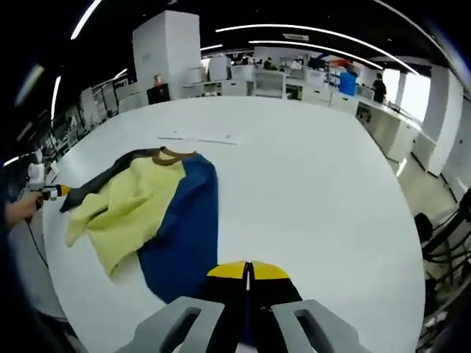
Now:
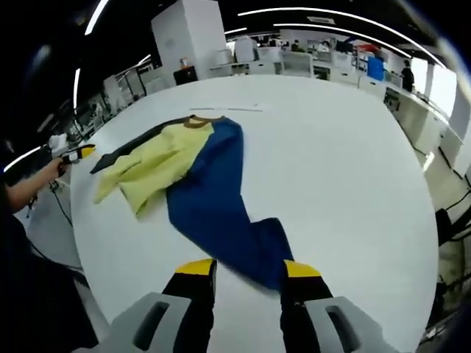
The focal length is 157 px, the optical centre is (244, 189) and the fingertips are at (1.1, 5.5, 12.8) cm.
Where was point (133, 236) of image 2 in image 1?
[111, 298]
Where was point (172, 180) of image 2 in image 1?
[143, 241]
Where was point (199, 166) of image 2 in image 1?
[170, 223]
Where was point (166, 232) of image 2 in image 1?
[143, 297]
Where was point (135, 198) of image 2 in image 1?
[106, 257]
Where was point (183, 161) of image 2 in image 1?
[152, 218]
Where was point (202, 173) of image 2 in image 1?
[174, 232]
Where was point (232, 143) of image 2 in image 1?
[206, 189]
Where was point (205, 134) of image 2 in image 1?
[175, 177]
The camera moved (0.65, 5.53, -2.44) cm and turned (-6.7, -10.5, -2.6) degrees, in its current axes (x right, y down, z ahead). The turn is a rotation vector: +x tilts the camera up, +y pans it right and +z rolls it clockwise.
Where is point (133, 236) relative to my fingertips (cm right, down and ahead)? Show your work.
In image 1: (111, 298)
Lens distortion: too large to triangulate
Depth by eye ≈ 19.4 cm
Right of the camera ≈ -17.6 cm
Down from the camera ≈ 7.5 cm
From the fingertips = (right, down, depth) − fingertips = (-17.6, 7.5, 19.4) − (1.1, 5.5, 12.8) = (-18.7, 2.0, 6.6) cm
Between the fingers? no
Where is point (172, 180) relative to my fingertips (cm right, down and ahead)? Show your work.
In image 1: (143, 241)
Lens distortion: too large to triangulate
Depth by eye ≈ 22.8 cm
Right of the camera ≈ -11.3 cm
Down from the camera ≈ -1.4 cm
From the fingertips = (right, down, depth) − fingertips = (-11.3, -1.4, 22.8) − (1.1, 5.5, 12.8) = (-12.4, -6.9, 10.0) cm
Between the fingers? no
